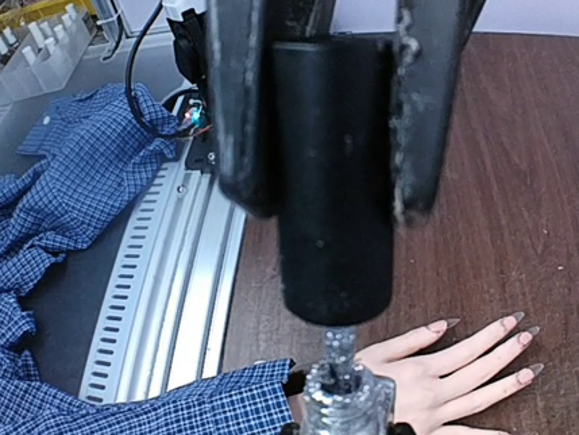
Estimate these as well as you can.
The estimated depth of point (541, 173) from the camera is 40.9 cm.
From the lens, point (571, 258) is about 35.1 cm away.
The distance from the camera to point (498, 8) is 56.4 cm.
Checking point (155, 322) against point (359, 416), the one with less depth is point (359, 416).
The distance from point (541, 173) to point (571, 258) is 10.0 cm.
